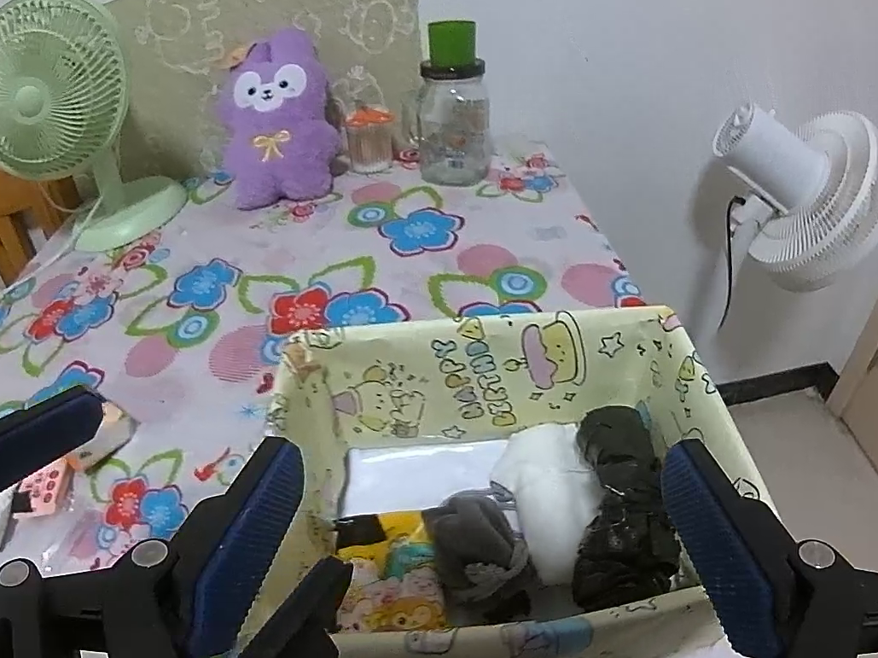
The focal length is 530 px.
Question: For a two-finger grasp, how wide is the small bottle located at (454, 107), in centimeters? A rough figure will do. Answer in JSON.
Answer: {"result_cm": 8}

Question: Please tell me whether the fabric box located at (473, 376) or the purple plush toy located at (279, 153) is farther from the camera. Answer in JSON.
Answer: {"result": "purple plush toy"}

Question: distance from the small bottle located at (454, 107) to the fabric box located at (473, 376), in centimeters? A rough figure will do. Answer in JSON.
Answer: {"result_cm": 38}

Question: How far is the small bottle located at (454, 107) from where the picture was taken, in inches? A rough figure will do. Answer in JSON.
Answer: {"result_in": 22}

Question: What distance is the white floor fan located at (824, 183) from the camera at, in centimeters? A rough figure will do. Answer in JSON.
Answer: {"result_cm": 60}

